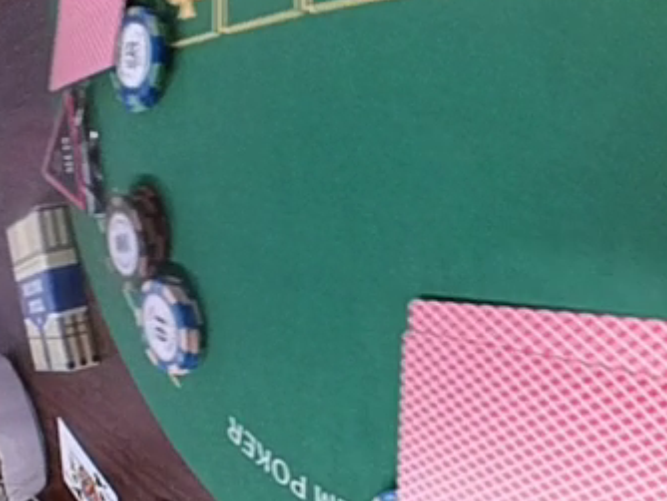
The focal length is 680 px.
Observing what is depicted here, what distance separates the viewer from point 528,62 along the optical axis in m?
0.149

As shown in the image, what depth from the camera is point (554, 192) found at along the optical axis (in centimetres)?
14.9

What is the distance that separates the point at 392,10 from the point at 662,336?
0.358 ft

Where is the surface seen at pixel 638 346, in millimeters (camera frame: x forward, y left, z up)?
(137, -67, -21)

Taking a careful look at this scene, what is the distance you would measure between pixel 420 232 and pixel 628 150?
0.062 meters

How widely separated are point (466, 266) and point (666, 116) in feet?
0.210

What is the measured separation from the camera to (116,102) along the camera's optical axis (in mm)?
298

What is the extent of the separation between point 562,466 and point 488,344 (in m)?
0.036

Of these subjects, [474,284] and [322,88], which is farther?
[322,88]

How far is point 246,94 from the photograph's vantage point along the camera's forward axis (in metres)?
0.226

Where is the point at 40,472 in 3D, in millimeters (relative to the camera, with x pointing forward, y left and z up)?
(485, 237, -165)

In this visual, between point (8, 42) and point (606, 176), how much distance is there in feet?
1.374

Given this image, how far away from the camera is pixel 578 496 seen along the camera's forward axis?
0.149 meters

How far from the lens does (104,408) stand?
37.4 centimetres

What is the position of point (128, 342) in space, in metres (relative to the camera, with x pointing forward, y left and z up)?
(0.325, 0.102, -0.043)

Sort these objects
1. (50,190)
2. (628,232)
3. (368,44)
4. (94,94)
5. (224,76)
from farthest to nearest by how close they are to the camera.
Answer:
(50,190) → (94,94) → (224,76) → (368,44) → (628,232)

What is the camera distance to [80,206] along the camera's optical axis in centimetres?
31.6

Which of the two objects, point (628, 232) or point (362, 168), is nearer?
point (628, 232)

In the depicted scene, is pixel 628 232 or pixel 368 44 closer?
pixel 628 232

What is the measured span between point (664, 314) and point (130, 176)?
0.235 meters

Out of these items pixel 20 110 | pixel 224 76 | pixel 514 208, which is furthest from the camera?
pixel 20 110

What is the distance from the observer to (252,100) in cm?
22.4

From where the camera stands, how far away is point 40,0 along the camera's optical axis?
0.369m
